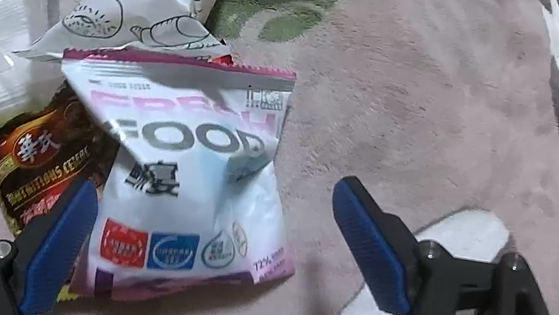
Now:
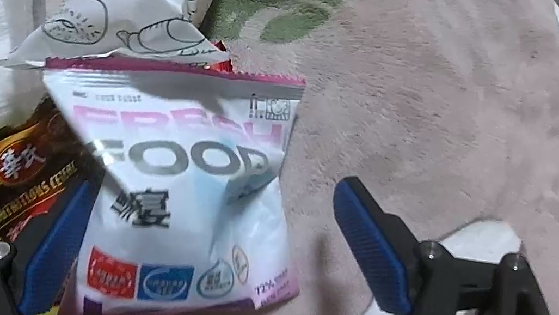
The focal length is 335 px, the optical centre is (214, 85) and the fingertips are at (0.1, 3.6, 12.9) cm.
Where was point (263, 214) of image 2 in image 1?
[260, 196]
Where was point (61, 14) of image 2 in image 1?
[80, 11]
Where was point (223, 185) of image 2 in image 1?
[225, 162]
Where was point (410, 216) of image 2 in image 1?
[398, 203]
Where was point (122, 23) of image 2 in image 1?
[136, 19]
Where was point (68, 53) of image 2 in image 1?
[86, 46]
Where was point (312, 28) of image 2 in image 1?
[306, 28]
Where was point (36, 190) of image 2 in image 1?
[50, 174]
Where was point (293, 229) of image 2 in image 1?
[288, 212]
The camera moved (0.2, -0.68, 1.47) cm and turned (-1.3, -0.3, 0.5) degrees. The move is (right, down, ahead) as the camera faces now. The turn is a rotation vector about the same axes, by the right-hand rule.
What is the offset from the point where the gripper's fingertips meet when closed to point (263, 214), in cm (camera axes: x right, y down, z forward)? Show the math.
Match in image 1: (260, 196)
Lens distortion: too large to triangulate
Depth by eye ≈ 12.6 cm
Right of the camera ≈ 2.0 cm
Down from the camera ≈ 5.2 cm
Offset = (right, down, depth) - fingertips = (2.0, 5.2, 12.6) - (0.1, 3.6, 12.9) = (1.9, 1.6, -0.3) cm
Between the fingers? maybe
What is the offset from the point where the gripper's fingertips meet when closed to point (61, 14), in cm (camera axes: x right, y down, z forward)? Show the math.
Match in image 1: (80, 11)
Lens distortion: too large to triangulate
Depth by eye ≈ 11.5 cm
Right of the camera ≈ -5.7 cm
Down from the camera ≈ -2.6 cm
Offset = (right, down, depth) - fingertips = (-5.7, -2.6, 11.5) - (0.1, 3.6, 12.9) = (-5.8, -6.2, -1.4) cm
Between the fingers? no
